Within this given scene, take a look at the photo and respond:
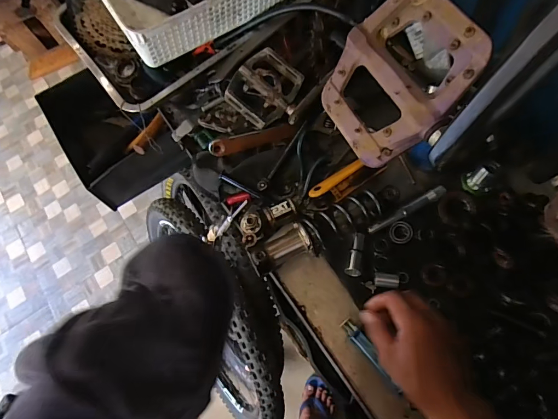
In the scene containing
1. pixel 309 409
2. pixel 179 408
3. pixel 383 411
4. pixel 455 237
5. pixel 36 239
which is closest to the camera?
pixel 179 408

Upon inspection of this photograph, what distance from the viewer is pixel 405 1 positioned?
25.5 centimetres

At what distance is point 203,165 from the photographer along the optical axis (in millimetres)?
603

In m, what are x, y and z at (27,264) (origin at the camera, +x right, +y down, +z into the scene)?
(-1.014, 0.221, 1.494)

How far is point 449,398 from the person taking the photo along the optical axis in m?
0.350

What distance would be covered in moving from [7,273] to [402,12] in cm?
174.5

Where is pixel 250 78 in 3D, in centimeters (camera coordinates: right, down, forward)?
(-4.2, -19.4, 54.7)

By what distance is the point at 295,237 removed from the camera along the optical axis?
0.510 metres

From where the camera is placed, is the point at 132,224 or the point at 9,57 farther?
the point at 9,57

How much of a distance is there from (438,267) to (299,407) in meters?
0.896

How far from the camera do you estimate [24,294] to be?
4.952 ft

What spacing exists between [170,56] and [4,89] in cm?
177.3

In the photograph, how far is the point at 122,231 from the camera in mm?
1572

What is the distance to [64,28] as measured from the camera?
0.625 metres

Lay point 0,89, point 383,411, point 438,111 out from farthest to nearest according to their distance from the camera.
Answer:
point 0,89 > point 383,411 > point 438,111

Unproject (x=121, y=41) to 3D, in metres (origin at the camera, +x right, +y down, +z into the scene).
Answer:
(-0.260, -0.276, 0.612)

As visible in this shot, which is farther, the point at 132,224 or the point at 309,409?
the point at 132,224

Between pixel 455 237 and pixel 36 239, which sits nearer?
pixel 455 237

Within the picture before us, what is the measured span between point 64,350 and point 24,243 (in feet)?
5.030

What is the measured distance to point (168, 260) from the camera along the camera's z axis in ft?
1.139

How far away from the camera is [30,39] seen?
1.647 m

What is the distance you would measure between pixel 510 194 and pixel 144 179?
0.716m

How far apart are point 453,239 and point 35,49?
197.6 cm
